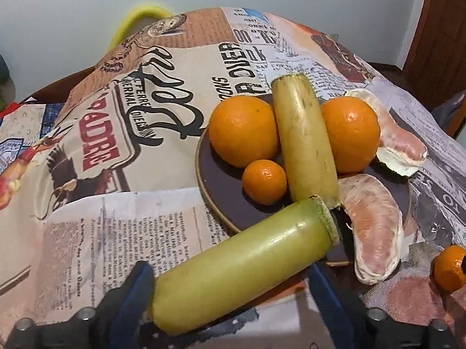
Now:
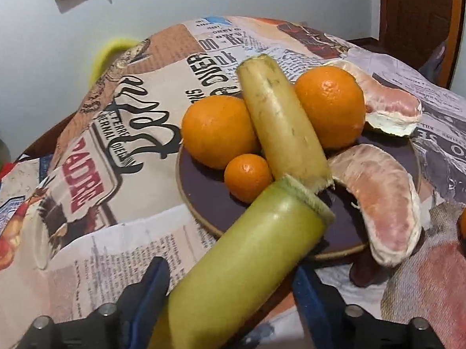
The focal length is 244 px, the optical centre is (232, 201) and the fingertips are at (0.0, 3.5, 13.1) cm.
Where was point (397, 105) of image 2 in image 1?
[405, 147]
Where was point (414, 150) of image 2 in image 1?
[409, 189]
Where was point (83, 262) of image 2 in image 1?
[90, 221]
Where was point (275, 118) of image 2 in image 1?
[303, 137]
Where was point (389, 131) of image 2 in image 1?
[392, 168]
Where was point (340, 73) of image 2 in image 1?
[365, 108]
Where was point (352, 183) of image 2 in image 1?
[350, 207]
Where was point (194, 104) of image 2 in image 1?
[224, 98]
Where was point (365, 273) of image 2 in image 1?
[346, 284]
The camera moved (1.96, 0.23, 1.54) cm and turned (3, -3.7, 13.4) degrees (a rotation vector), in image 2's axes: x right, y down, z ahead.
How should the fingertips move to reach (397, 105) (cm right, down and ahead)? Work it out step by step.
Match in image 1: (405, 147)
Lens distortion: noticeable, but triangulation still works here
Without the rotation = (405, 147) rotated by (-3, 3.7, -13.4) degrees = (410, 116)
Shift in x = 410 - 397 = 13 px
Pixels from centre = 410 - 232 = 178 px
Depth = (focal length × move right - pixels from centre × move ahead) / shift = (244 × 1.96 - 178 × 1.54) / 13 = (478.24 - 274.12) / 13 = 204.12 / 13 = 15.7 cm
Right of the camera ≈ 13.7 cm
Down from the camera ≈ -8.0 cm
From the fingertips = (right, down, depth) - fingertips = (13.7, -8.0, 15.7) - (0.0, 3.5, 13.1) = (13.7, -11.5, 2.6) cm
Between the fingers? no
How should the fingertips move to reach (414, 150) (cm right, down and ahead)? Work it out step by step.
Match in image 1: (409, 189)
Lens distortion: too large to triangulate
Depth ≈ 15.3 cm
Right of the camera ≈ 14.7 cm
Down from the camera ≈ -4.1 cm
From the fingertips = (right, down, depth) - fingertips = (14.7, -4.1, 15.3) - (0.0, 3.5, 13.1) = (14.7, -7.6, 2.2) cm
Between the fingers? no
